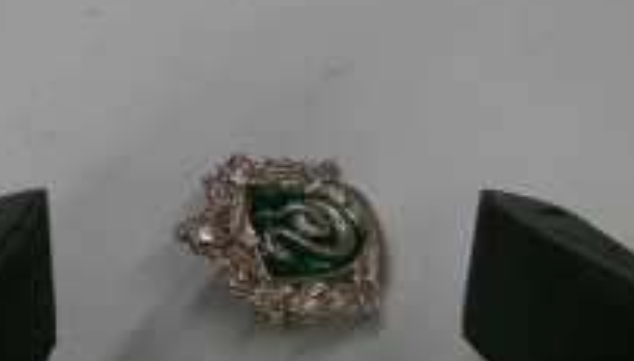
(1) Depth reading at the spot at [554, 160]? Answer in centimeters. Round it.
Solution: 14 cm
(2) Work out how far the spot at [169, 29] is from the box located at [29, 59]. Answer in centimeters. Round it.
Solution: not in view
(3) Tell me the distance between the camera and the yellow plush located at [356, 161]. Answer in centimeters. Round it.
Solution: no yellow plush in view
